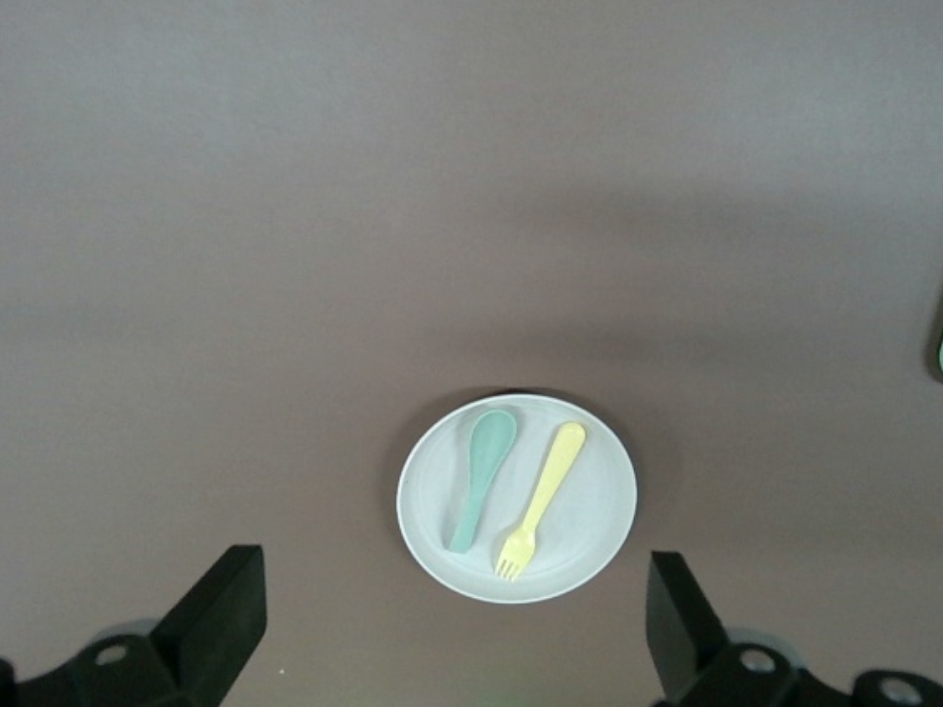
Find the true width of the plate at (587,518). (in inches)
7.8 inches
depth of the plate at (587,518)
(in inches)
22.4 inches
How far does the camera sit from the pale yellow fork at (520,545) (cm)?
56.1 centimeters
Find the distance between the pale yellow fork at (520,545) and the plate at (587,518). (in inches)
2.5 inches
